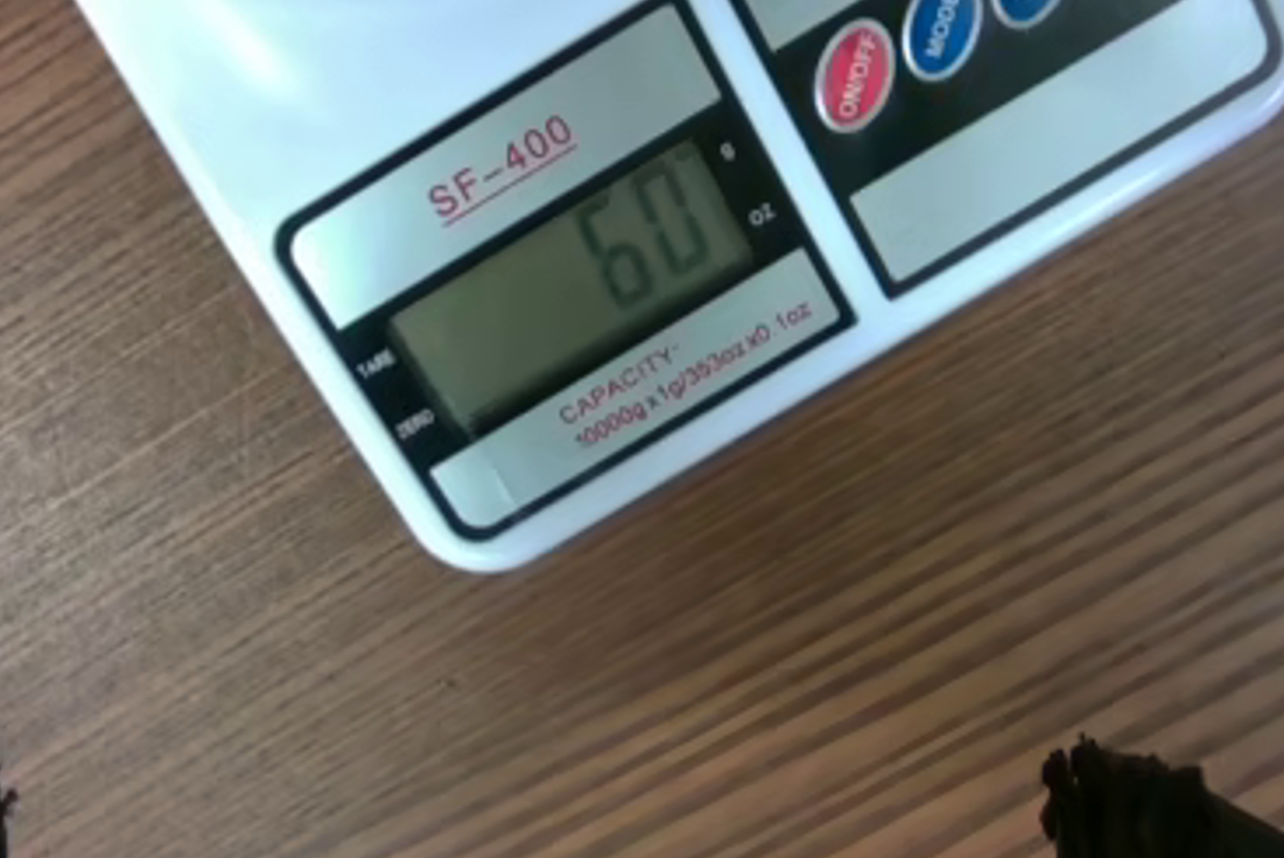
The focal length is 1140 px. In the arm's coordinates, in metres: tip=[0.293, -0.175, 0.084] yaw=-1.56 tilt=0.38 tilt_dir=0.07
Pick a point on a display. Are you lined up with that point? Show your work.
Display: at (628, 257)
Where the gripper would land: (564, 564)
Error right in the picture ≈ 0.010 m
Error up in the picture ≈ 0.050 m
Picture right, in the arm's axes = (cos(yaw), sin(yaw)) = (cos(-1.56), sin(-1.56)) = (0.011, -1.000)
Picture up, in the arm's axes = (-sin(yaw), cos(yaw)) = (1.000, 0.011)
Move = error right × picture right + error up × picture up = 0.010 × (0.011, -1.000) + 0.050 × (1.000, 0.011) = (0.050, -0.009) m
New position = tip + move = (0.293, -0.175) + (0.050, -0.009) = (0.343, -0.184) m
Length of the move = √(0.050² + (-0.009)²) = 0.051 m
Lined up (within 0.02 m)? 0.051 ≥ 0.02, so no
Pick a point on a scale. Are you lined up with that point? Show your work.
Scale: at (617, 152)
Where the gripper would land: (564, 564)
Error right in the picture ≈ 0.008 m
Error up in the picture ≈ 0.064 m
Picture right, in the arm's axes = (cos(yaw), sin(yaw)) = (cos(-1.56), sin(-1.56)) = (0.011, -1.000)
Picture up, in the arm's axes = (-sin(yaw), cos(yaw)) = (1.000, 0.011)
Move = error right × picture right + error up × picture up = 0.008 × (0.011, -1.000) + 0.064 × (1.000, 0.011) = (0.064, -0.007) m
New position = tip + move = (0.293, -0.175) + (0.064, -0.007) = (0.357, -0.182) m
Length of the move = √(0.064² + (-0.007)²) = 0.064 m
Lined up (within 0.02 m)? 0.064 ≥ 0.02, so no
